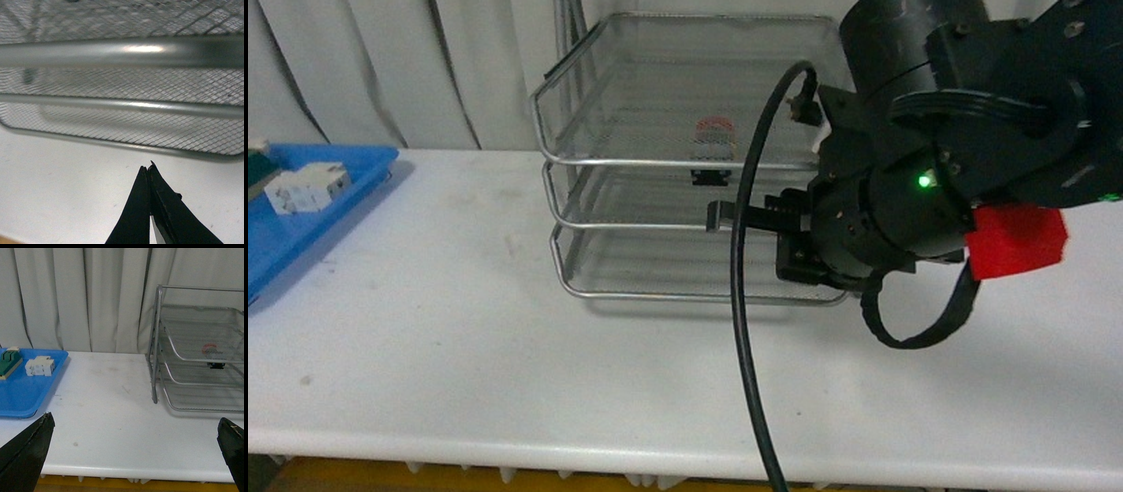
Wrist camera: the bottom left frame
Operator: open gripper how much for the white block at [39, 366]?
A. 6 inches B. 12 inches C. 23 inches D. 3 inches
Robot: D.
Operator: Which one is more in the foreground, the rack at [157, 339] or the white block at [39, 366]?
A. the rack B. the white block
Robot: A.
